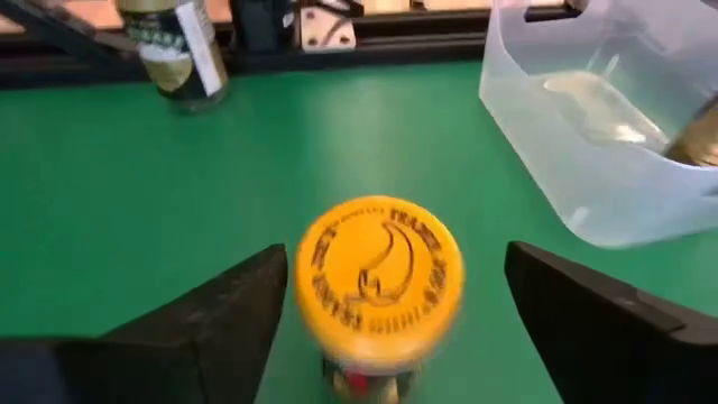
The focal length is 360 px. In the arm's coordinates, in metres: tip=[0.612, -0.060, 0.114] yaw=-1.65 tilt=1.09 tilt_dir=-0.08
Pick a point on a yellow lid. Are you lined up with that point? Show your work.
Yellow lid: at (379, 279)
Spot straight below the gripper: (392, 261)
Offset right in the picture ≈ -0.004 m
Offset up in the picture ≈ -0.007 m
Picture right, in the arm's axes = (cos(yaw), sin(yaw)) = (cos(-1.65), sin(-1.65)) = (-0.079, -0.997)
Picture up, in the arm's axes = (-sin(yaw), cos(yaw)) = (0.997, -0.079)
Move = offset right × picture right + offset up × picture up = -0.004 × (-0.079, -0.997) + (-0.007) × (0.997, -0.079) = (-0.007, 0.005) m
Goal = tip + move = (0.612, -0.060) + (-0.007, 0.005) = (0.605, -0.055) m
Length of the move = √((-0.007)² + 0.005²) = 0.009 m
Lined up (within 0.02 m)? 0.009 < 0.02, so yes
